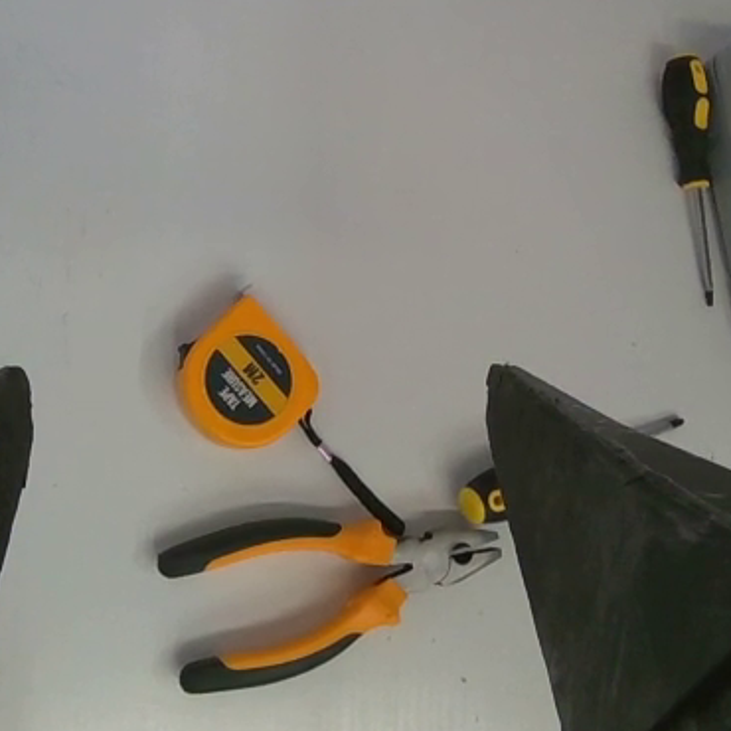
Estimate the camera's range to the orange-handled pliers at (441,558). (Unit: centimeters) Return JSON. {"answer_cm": 36}
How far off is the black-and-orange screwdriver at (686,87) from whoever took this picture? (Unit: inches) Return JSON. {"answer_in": 18}
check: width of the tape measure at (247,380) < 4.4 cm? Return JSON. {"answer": false}
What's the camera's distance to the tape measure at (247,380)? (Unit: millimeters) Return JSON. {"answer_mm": 347}
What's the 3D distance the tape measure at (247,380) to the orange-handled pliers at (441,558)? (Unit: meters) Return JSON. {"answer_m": 0.13}
